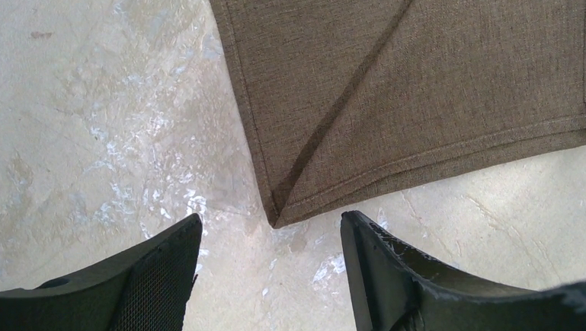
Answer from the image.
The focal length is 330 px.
Between the spot at pixel (503, 298) and the spot at pixel (523, 53), the one more in the foreground is the spot at pixel (503, 298).
Looking through the camera, the spot at pixel (14, 272) is about 9.0in away.
Straight-line distance, the spot at pixel (386, 36) to the spot at pixel (332, 147): 3.3in.
